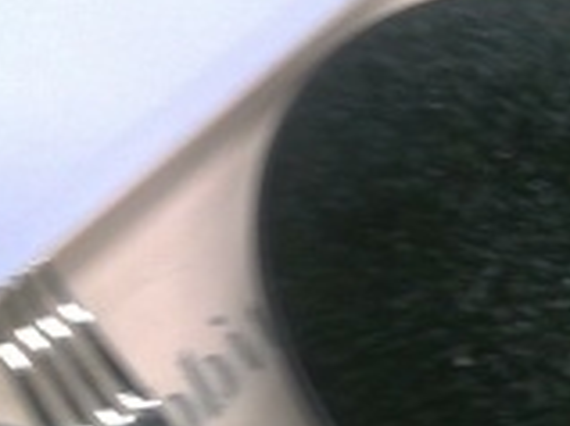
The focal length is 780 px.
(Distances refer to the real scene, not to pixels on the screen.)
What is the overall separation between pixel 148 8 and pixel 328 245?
12.5cm

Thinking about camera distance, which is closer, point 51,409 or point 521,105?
point 51,409

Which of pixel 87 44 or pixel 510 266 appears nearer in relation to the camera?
pixel 510 266

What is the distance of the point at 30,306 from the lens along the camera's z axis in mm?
186

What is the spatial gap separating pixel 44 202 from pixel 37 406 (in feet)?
0.209

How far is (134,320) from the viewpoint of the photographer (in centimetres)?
19.2

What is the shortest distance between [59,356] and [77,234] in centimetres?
3.1

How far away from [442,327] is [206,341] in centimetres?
5.8

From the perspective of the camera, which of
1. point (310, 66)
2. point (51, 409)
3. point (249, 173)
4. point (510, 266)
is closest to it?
point (51, 409)

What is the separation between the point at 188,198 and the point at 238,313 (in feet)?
0.127

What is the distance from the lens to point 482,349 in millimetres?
189

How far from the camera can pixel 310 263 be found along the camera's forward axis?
7.78 inches

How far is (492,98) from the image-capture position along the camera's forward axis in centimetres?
23.7

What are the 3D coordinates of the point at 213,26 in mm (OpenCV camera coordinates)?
(-25, -65, 273)

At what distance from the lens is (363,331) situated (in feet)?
0.614

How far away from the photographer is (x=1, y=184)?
0.718ft

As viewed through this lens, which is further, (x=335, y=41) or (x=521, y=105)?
(x=335, y=41)

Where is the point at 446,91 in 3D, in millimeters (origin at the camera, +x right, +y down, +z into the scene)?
(48, -36, 236)

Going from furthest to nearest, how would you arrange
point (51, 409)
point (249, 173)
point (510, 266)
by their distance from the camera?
point (249, 173) → point (510, 266) → point (51, 409)

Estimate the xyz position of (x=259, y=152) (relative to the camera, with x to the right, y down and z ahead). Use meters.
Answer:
(-0.008, -0.018, 0.233)

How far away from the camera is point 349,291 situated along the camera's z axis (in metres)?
0.194

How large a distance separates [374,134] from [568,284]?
0.066 metres

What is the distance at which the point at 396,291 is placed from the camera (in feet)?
0.642
